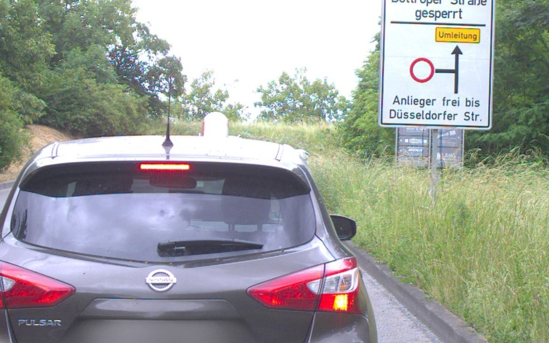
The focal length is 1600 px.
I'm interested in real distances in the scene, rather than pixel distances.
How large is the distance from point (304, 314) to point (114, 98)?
220ft

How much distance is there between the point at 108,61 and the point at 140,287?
68.7 metres

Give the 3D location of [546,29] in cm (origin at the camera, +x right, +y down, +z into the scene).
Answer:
(582, -301, 3414)

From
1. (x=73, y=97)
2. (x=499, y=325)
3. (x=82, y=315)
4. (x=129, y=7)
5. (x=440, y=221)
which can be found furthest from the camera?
(x=129, y=7)

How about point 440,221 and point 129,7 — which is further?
point 129,7

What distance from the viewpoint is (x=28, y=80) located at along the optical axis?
2406 inches

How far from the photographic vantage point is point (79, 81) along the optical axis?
71.5 meters

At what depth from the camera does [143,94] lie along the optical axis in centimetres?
7401

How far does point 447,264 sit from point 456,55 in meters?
8.20

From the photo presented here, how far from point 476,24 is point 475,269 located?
31.9 feet

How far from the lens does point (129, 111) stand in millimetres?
72450

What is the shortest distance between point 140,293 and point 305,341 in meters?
0.67

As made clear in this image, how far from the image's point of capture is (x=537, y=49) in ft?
114

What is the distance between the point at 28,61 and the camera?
60990mm

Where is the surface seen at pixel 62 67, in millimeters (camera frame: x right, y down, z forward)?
(-9496, -4626, 71604)

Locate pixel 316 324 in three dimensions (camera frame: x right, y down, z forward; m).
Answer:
(0.16, 0.58, 6.10)

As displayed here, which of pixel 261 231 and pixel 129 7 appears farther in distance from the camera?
pixel 129 7

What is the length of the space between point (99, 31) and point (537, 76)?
139 feet

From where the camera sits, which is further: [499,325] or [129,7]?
[129,7]

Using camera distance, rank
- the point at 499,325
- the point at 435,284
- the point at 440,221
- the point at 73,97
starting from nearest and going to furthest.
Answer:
the point at 499,325 → the point at 435,284 → the point at 440,221 → the point at 73,97

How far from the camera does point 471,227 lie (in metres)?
15.3

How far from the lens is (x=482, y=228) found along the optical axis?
1531 centimetres

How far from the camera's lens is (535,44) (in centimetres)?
3437
